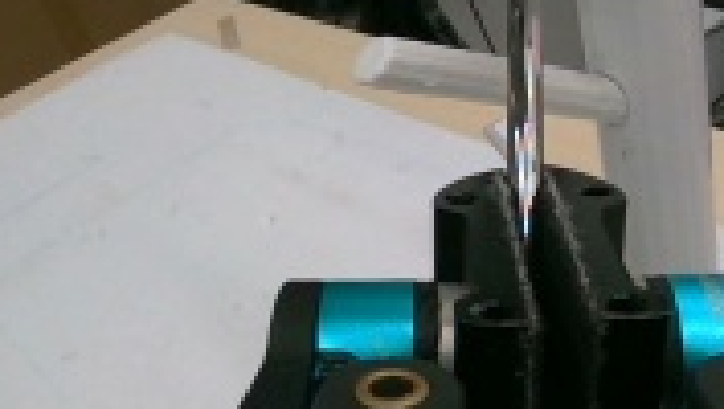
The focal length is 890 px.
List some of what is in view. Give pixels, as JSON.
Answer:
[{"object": "thin silver metal ring", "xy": [525, 75]}]

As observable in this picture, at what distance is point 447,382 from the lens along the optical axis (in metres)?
0.072

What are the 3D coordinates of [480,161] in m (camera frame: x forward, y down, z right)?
(0.400, -0.019, 0.054)

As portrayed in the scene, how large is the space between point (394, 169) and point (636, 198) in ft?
0.844

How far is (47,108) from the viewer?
589 millimetres

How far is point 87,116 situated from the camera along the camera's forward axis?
560mm

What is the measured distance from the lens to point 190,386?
329 mm

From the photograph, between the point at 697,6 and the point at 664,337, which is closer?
the point at 664,337

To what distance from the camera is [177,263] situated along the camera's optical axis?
1.311ft

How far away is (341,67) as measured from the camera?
0.566m

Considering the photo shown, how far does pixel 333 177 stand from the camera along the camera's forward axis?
42.4 centimetres

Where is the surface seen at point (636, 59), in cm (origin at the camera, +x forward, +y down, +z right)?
(14.1, -2.3, 4.4)

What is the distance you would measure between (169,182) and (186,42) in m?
0.188

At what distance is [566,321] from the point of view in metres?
0.088

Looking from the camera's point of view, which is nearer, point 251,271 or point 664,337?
point 664,337

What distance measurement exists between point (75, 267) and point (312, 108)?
150mm

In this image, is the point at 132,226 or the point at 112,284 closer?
the point at 112,284

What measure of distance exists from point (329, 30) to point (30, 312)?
1.009 feet
